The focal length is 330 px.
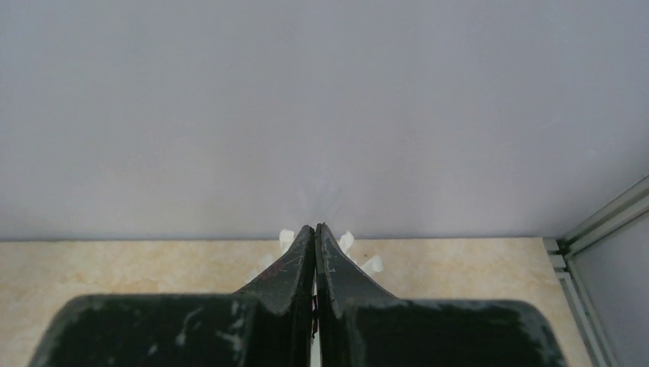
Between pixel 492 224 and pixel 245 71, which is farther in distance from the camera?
pixel 492 224

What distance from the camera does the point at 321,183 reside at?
1.452 feet

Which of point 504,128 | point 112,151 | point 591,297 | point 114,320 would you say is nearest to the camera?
point 114,320

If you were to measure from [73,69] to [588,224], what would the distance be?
69.9 cm

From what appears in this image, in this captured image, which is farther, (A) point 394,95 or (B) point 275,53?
(A) point 394,95

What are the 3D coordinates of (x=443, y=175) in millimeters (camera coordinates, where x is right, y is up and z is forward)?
(153, 13, 427)

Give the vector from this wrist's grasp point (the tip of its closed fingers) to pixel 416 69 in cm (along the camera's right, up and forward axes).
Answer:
(8.6, 12.4, 14.5)

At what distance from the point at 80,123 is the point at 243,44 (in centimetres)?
21.2

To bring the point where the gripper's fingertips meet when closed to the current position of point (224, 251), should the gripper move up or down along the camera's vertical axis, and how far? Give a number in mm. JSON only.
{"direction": "down", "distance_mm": 89}

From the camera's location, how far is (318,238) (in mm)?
126

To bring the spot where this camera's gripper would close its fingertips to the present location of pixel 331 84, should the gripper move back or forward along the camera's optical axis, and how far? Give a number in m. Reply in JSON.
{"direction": "forward", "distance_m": 0.159}

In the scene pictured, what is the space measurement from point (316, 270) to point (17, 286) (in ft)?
2.160

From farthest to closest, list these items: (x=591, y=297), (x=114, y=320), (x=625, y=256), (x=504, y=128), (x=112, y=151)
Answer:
1. (x=591, y=297)
2. (x=625, y=256)
3. (x=112, y=151)
4. (x=504, y=128)
5. (x=114, y=320)

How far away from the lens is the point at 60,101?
321mm

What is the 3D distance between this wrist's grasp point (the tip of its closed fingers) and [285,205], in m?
0.342

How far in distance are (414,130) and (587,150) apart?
213 millimetres

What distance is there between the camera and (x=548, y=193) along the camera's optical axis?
1.505 ft

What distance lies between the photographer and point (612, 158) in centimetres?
39.5

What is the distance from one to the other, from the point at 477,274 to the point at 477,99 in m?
0.315

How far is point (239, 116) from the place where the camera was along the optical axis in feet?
1.116

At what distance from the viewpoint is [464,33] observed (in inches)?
10.43

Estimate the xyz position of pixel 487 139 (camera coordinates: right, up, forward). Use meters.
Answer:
(0.182, 0.052, 0.370)

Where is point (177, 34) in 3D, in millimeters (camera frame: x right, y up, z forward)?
(-120, 123, 266)

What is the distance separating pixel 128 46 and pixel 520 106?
0.365m

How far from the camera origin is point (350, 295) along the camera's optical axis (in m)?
0.076

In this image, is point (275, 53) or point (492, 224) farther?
point (492, 224)

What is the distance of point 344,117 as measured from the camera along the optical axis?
342mm
